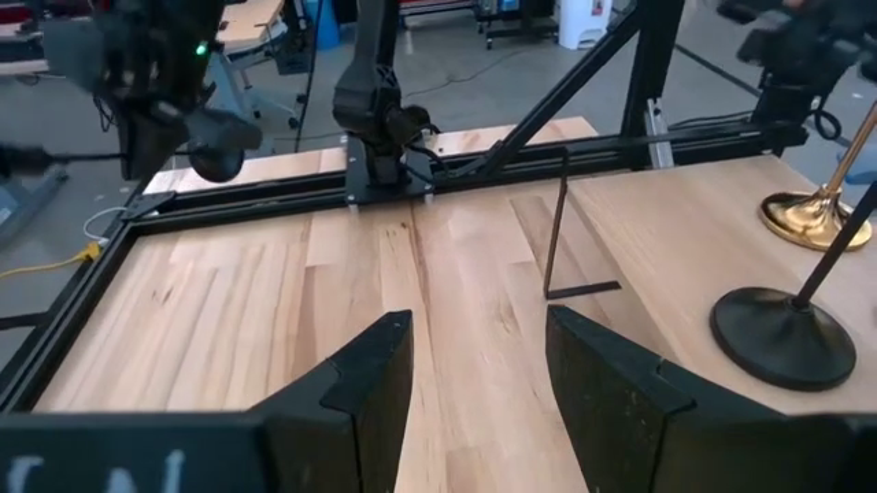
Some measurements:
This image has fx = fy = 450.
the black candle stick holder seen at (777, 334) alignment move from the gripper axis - 17.1 cm right; 6.9 cm down
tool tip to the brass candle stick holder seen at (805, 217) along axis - 21.3 cm
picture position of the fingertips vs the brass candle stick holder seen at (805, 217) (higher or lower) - Lower
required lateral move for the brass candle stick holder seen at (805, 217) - Right
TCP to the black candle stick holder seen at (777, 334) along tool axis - 11.2 cm
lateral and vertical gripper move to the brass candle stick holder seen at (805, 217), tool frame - 25.3 cm right; 3.1 cm down
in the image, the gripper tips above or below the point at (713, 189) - Below
